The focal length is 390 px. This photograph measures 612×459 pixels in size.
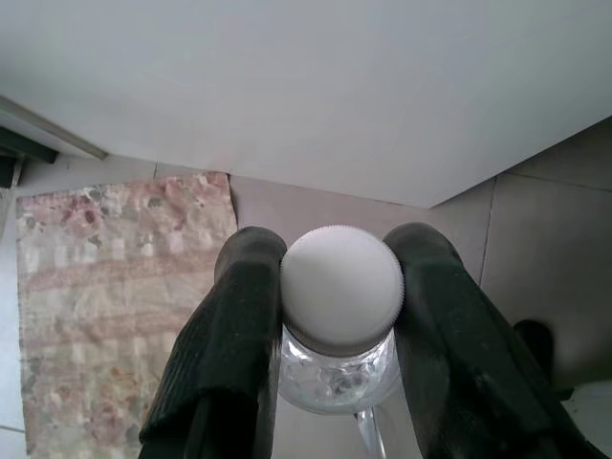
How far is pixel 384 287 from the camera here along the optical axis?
3.04 inches

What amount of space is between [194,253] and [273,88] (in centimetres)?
43.4

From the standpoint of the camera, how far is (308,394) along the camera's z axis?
107 mm

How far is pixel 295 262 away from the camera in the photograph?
0.081 metres

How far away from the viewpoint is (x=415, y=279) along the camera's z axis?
0.073 meters

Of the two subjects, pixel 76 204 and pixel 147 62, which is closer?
pixel 147 62

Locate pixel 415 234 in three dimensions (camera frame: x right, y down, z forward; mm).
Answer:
(24, 1, 86)

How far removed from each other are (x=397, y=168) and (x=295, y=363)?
38.6 centimetres

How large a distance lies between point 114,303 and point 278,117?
497 mm

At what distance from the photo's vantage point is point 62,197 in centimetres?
69.1

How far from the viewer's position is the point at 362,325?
75 mm

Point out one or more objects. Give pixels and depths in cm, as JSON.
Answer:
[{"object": "floral patterned rug", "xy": [105, 297], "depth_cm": 66.9}, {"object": "white ribbed lid", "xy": [342, 288], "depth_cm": 7.7}]

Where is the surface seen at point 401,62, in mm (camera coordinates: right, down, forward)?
(56, -100, 230)

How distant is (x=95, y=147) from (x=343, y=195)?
43.2 centimetres

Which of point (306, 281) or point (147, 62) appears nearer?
point (306, 281)

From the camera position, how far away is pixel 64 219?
68.6cm

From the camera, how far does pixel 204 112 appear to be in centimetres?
37.8

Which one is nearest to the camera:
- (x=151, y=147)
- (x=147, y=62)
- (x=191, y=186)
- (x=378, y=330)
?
(x=378, y=330)
